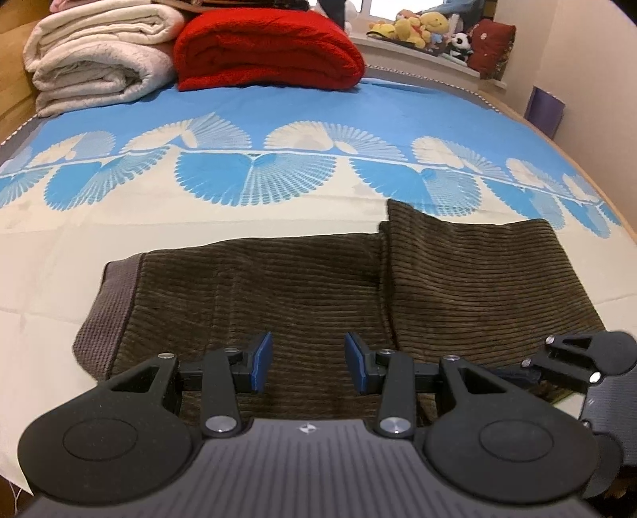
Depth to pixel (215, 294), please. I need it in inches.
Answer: 10.3
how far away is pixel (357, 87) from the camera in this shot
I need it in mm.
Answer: 878
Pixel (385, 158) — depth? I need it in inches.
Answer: 21.4
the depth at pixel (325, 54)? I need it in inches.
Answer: 27.6
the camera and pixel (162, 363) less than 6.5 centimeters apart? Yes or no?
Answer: No
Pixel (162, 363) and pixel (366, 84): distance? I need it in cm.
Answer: 113.2
